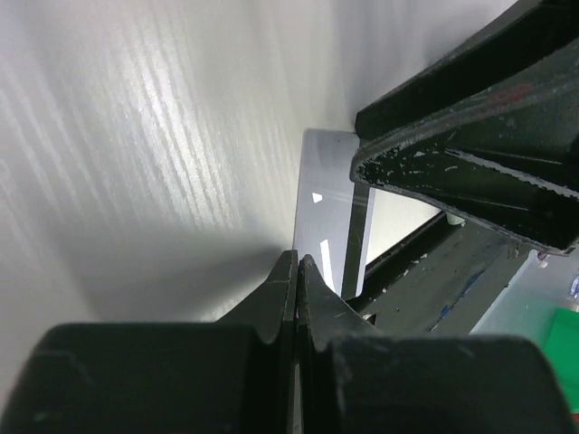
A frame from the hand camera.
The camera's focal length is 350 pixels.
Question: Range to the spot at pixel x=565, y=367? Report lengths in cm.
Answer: 55 cm

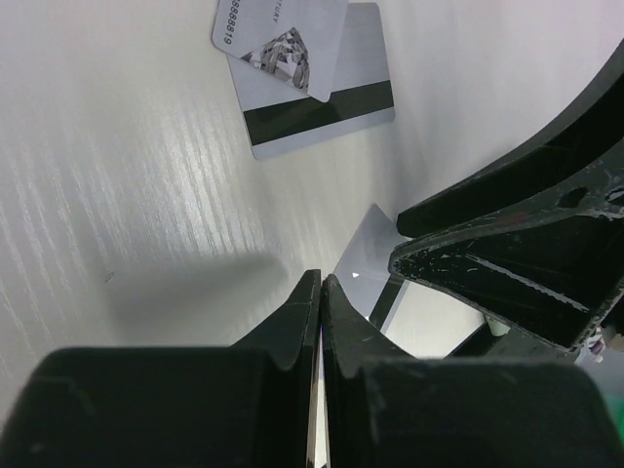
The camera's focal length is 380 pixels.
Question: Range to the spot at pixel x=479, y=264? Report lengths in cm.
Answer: 16 cm

